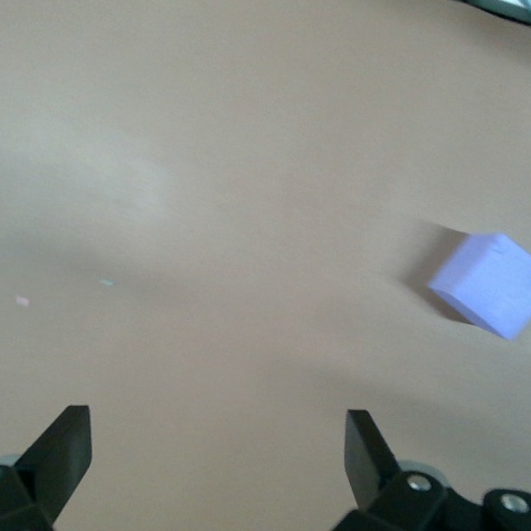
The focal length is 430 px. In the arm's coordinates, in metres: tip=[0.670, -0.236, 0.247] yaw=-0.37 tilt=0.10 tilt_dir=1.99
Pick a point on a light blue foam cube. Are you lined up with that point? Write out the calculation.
Light blue foam cube: pixel (492, 280)
Going straight down, the gripper lands at: (253, 327)
Gap right in the image ≈ 0.190 m
Gap up in the image ≈ 0.045 m
Image right, in the arm's axes = (cos(yaw), sin(yaw)) = (cos(-0.37), sin(-0.37)) = (0.932, -0.362)
Image up, in the arm's axes = (-sin(yaw), cos(yaw)) = (0.362, 0.932)
Move = gap right × image right + gap up × image up = 0.190 × (0.932, -0.362) + 0.045 × (0.362, 0.932) = (0.193, -0.027) m
Goal = tip + move = (0.670, -0.236) + (0.193, -0.027) = (0.863, -0.263) m
Distance to move = √(0.193² + (-0.027)²) = 0.195 m
Lined up (within 0.02 m)? 0.195 ≥ 0.02, so no
